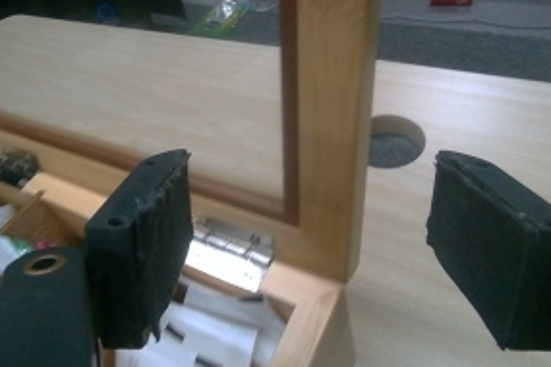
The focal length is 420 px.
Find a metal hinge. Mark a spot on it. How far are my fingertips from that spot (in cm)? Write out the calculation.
Where the fingertips would meet: at (305, 173), depth: about 11.2 cm
Metal hinge: at (231, 250), depth: about 15.8 cm
Ahead = object depth - fingertip depth = 15.8 - 11.2 = 4.6 cm
Right of the fingertips: about -2.4 cm
Down from the fingertips: about 3.2 cm
Straight-line distance = sqrt(ahead^2 + right^2 + down^2) = sqrt(4.6^2 + (-2.4)^2 + 3.2^2) = 6.1 cm
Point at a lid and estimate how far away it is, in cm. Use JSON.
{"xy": [290, 105], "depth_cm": 12.1}
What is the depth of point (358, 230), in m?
0.138
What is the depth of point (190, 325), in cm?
15.8
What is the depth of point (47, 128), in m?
0.207
